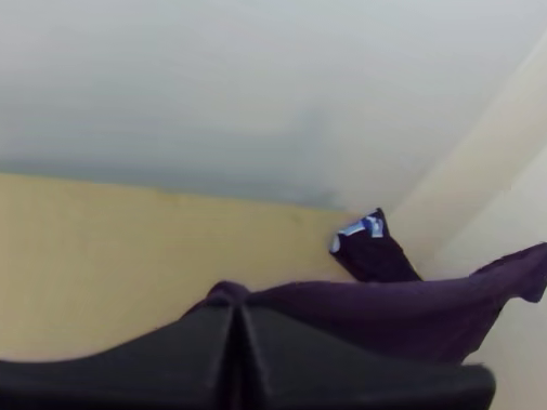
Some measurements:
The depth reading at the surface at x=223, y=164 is 762 mm.
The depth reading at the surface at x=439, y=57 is 767 mm.
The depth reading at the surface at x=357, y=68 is 705 mm.
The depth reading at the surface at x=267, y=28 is 556 mm.
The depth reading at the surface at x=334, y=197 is 1057 mm.
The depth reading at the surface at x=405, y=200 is 1311 mm.
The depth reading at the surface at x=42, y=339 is 388 mm.
